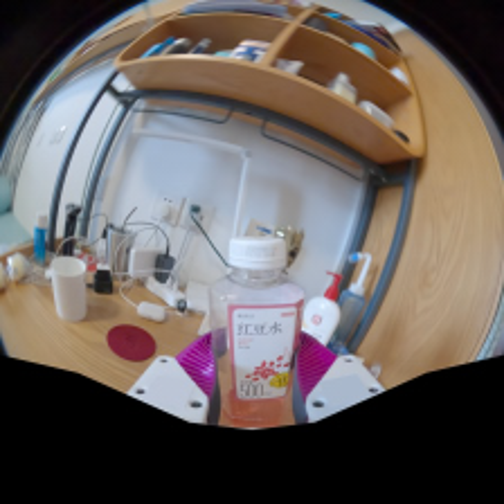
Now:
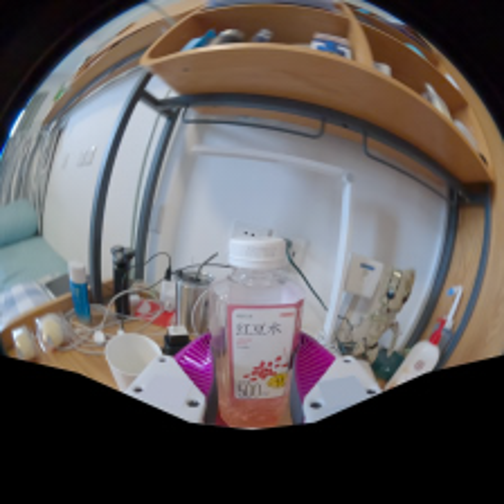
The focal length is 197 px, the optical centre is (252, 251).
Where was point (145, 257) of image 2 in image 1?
[89, 220]
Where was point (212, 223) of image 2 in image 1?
[141, 191]
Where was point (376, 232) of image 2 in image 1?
[278, 204]
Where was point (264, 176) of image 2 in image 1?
[185, 155]
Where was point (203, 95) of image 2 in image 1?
[150, 91]
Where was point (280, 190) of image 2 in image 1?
[196, 165]
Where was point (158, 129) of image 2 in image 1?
[115, 115]
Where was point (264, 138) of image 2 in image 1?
[191, 125]
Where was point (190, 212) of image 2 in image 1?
[126, 182]
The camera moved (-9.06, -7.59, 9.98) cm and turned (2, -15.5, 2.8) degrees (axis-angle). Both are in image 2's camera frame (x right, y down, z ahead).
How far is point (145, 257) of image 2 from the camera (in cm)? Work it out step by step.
In image 1: (89, 220)
Lens distortion: too large to triangulate
Estimated depth ≈ 49.6 cm
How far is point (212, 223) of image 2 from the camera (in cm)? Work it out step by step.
In image 1: (141, 191)
Lens distortion: too large to triangulate
Estimated depth ≈ 46.4 cm
